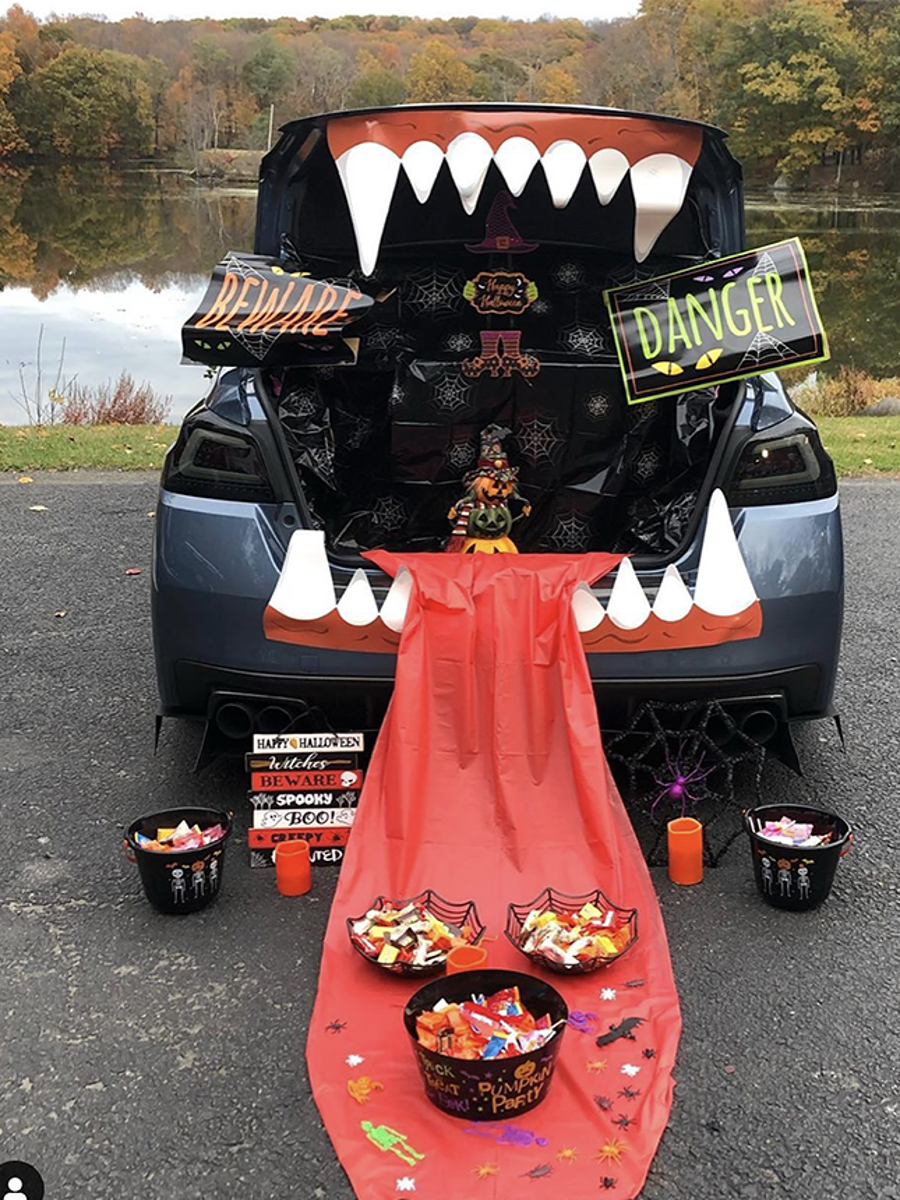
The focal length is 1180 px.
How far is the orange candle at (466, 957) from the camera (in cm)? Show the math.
Endpoints: (445, 961), (486, 955)
Real size ≈ 9.0 cm
Size in pixels = √((486 - 445)² + (961 - 955)²) = 41 px
Depth = focal length × real size / size in pixels = 1180 × 9.0 / 41 = 259.0 cm
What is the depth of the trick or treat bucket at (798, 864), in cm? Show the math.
Endpoints: (797, 804), (797, 912)
Real size ≈ 26.2 cm
Size in pixels = 912 - 804 = 108 px
Depth = focal length × real size / size in pixels = 1180 × 26.2 / 108 = 286.3 cm
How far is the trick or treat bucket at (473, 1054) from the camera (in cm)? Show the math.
Endpoints: (403, 1018), (568, 1018)
Real size ≈ 29.6 cm
Size in pixels = 568 - 403 = 165 px
Depth = focal length × real size / size in pixels = 1180 × 29.6 / 165 = 211.7 cm
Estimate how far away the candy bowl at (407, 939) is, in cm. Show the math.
Endpoints: (352, 946), (483, 925)
Real size ≈ 29.7 cm
Size in pixels = √((483 - 352)² + (946 - 925)²) = 133 px
Depth = focal length × real size / size in pixels = 1180 × 29.7 / 133 = 263.5 cm
